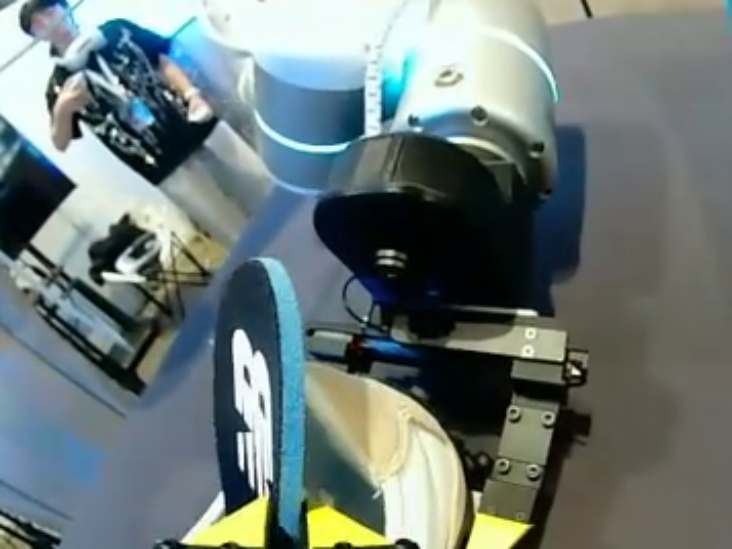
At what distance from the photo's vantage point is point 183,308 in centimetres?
229.7

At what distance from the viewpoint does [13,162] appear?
1.855m

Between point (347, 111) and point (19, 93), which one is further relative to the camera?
point (19, 93)

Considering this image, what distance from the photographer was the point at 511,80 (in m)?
0.207

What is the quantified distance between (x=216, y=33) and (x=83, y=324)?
230.8cm

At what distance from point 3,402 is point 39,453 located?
0.356ft

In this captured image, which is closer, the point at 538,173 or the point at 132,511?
the point at 538,173

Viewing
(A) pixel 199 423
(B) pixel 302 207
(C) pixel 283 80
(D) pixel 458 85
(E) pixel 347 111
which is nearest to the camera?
(D) pixel 458 85

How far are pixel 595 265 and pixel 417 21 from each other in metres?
0.188

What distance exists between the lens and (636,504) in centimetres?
14.1

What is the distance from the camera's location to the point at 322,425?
10.7 cm

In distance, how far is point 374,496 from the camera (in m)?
0.107

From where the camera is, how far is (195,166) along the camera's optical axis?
4.969ft

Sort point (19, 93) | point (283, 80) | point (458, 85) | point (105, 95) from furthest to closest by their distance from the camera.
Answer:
point (19, 93)
point (105, 95)
point (283, 80)
point (458, 85)

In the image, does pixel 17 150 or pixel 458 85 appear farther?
pixel 17 150

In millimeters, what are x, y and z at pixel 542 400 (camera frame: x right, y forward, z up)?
(69, 151, -45)

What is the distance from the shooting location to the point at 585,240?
0.853 ft

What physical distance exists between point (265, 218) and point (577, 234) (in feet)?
1.262

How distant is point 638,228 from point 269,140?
0.892ft

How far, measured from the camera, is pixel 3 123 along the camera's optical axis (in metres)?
1.805

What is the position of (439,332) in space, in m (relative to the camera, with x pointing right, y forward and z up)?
(0.030, 0.173, -0.023)

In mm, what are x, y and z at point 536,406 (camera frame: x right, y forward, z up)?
(66, 150, -47)
